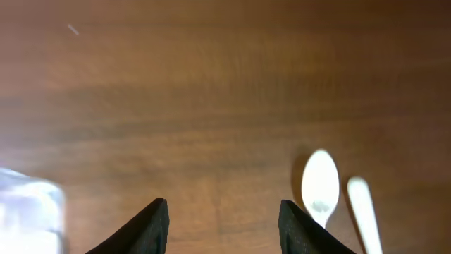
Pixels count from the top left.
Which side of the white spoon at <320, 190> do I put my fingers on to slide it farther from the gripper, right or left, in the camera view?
left
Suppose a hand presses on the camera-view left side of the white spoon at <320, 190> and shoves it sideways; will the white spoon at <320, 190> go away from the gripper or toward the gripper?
away from the gripper
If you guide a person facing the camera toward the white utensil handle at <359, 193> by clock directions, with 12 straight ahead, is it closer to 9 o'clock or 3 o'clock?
9 o'clock
